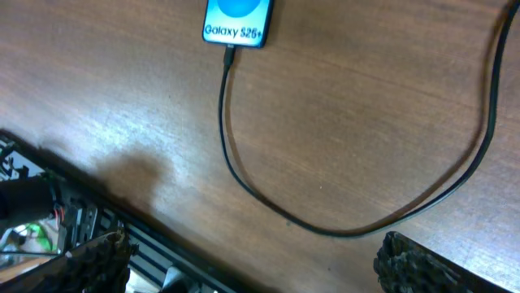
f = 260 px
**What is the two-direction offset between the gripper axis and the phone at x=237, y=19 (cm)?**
left: 2.2, up: 7.6

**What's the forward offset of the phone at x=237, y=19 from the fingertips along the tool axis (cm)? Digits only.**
23.1

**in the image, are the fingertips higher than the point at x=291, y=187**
no

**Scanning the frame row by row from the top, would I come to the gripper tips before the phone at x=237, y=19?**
no

